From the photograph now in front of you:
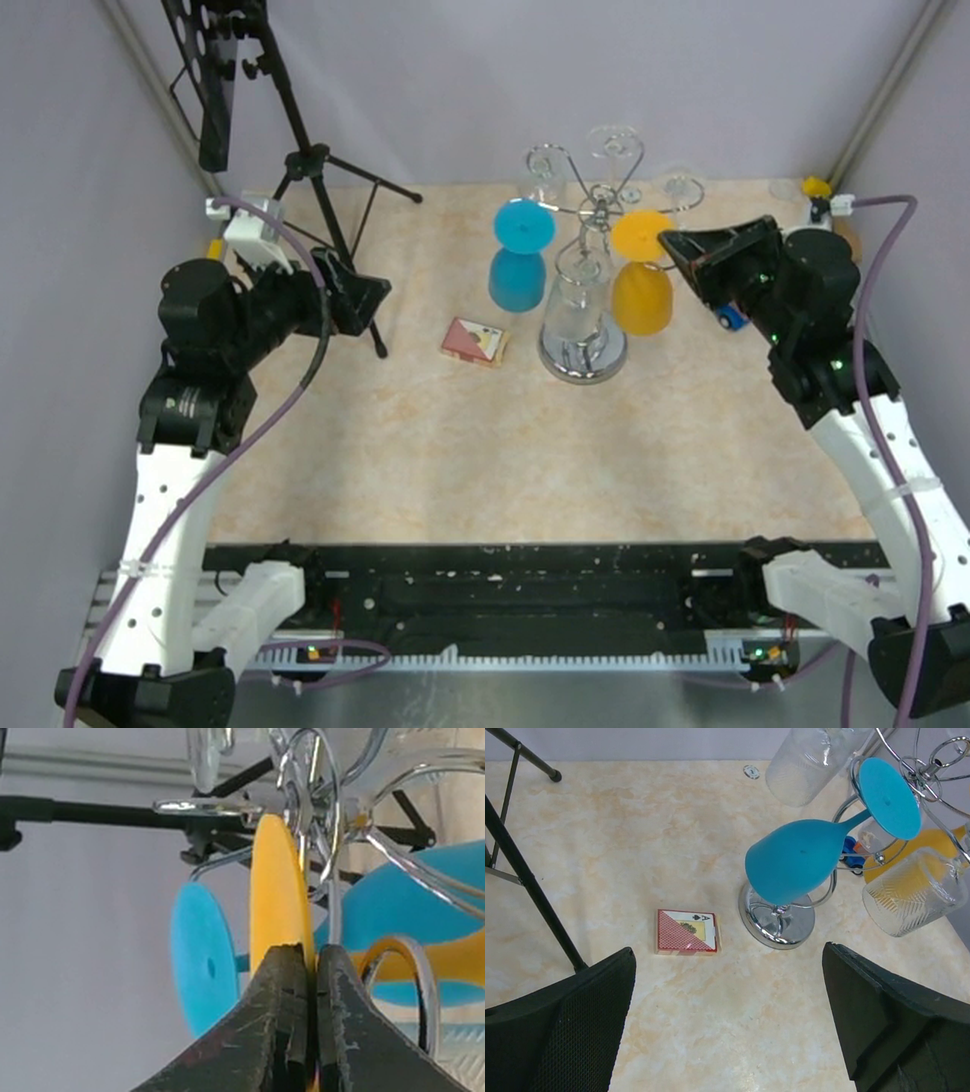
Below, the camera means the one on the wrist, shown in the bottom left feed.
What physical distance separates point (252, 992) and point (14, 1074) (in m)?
0.795

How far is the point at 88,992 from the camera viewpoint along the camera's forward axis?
0.893 metres

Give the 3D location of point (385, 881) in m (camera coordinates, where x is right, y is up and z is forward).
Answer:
(0.068, 0.013, 0.332)

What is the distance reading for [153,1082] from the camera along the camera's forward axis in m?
0.082

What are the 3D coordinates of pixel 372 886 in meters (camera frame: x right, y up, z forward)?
(0.061, 0.011, 0.332)

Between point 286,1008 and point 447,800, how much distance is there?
2.226 feet

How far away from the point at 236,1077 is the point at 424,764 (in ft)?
0.682

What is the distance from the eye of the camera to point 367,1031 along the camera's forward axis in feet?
0.312

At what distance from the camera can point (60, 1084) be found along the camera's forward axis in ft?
2.819

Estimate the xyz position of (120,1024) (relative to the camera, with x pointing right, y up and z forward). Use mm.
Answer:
(-142, -135, 894)

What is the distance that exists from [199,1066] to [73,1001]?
82.7cm

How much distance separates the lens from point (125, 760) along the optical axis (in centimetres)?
96.8

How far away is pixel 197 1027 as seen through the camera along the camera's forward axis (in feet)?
1.074

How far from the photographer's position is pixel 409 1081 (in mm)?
80

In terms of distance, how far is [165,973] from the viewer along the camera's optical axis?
923 mm

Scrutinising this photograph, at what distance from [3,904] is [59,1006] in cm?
13.8

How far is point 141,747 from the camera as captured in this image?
0.945m
